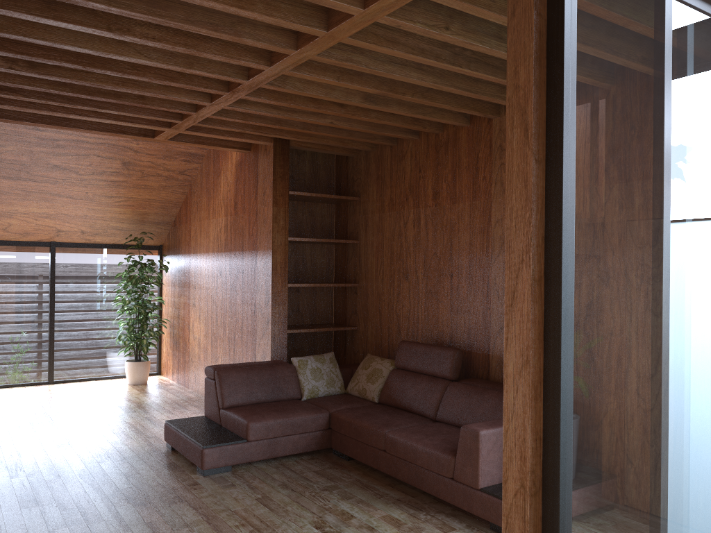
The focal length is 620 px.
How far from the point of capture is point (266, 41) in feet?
9.18

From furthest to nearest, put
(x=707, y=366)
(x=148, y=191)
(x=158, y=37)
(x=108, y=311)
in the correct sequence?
(x=108, y=311) > (x=148, y=191) > (x=158, y=37) > (x=707, y=366)

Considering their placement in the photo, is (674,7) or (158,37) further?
(158,37)

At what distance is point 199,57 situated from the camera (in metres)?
3.20

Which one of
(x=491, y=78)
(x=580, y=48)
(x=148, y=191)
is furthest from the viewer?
(x=148, y=191)

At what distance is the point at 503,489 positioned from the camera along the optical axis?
1.80 m

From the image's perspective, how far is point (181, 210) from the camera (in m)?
6.82

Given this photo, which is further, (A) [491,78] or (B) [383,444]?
(B) [383,444]

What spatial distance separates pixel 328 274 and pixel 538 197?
407 centimetres

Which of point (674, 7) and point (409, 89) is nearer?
point (674, 7)

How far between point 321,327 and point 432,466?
2.11 m

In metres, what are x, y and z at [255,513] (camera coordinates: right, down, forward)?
(-0.57, 1.27, 3.20)

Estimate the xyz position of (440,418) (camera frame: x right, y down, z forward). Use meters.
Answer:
(0.48, 0.94, 3.92)

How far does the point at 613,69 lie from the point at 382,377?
3.26 metres

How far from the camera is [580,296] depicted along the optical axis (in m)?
1.68

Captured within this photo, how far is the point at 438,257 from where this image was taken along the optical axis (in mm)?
4541

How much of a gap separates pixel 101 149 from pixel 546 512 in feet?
17.4

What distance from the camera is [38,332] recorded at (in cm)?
668

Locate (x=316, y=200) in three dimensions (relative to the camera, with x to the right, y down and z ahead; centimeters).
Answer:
(-43, -62, 549)

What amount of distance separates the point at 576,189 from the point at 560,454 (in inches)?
28.8

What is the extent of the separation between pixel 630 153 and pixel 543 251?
0.35 meters

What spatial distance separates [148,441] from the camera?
14.8 feet

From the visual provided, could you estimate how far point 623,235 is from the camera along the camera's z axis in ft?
5.19
